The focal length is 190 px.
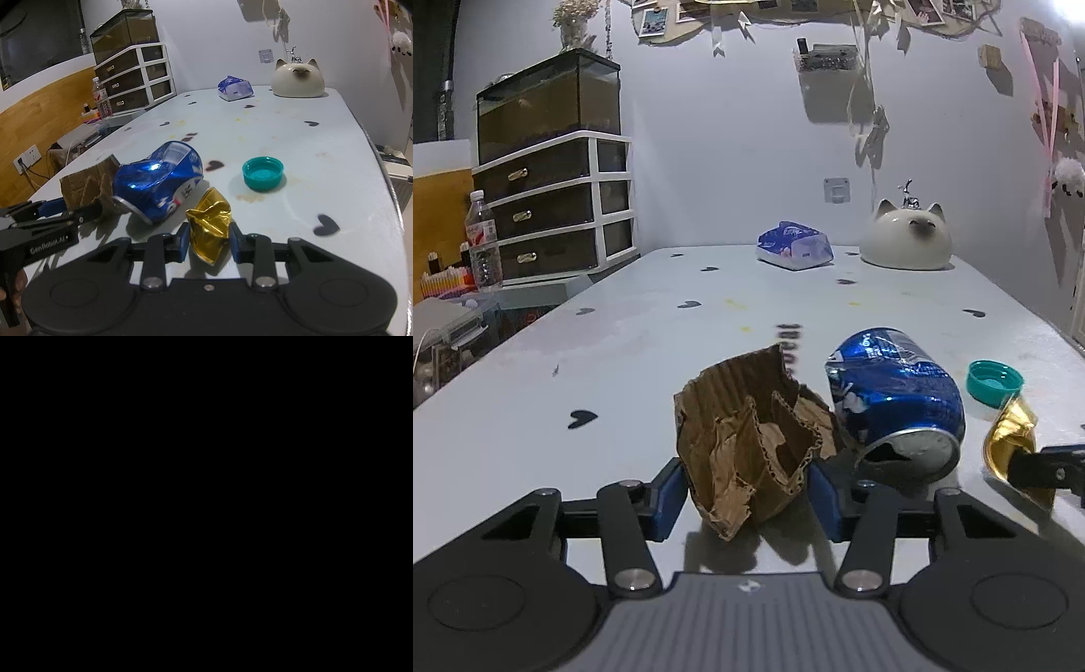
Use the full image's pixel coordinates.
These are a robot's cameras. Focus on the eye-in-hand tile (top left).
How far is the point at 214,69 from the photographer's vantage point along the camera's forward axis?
754 millimetres

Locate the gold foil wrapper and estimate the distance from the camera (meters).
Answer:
(210, 230), 0.134 meters

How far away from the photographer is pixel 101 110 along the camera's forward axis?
2.665 feet

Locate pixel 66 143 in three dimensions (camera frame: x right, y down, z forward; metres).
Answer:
(-0.657, -0.164, 0.686)

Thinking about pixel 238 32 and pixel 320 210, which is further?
pixel 238 32

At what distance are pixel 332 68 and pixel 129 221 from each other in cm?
79.2

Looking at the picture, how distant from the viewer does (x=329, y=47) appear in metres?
0.481

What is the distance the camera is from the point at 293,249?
0.080 meters

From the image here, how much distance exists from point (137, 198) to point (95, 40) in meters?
1.004

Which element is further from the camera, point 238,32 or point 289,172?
point 238,32

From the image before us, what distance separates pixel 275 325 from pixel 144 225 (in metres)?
0.194

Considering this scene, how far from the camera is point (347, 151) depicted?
240 millimetres

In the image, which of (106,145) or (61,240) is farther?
(106,145)

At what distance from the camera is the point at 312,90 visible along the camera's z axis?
46.6 centimetres

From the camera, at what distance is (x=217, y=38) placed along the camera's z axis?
65.4cm

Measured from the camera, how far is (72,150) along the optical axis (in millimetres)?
645

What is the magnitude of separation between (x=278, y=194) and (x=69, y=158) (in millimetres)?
809

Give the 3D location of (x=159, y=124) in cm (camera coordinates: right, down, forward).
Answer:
(-14.5, -15.8, 51.6)
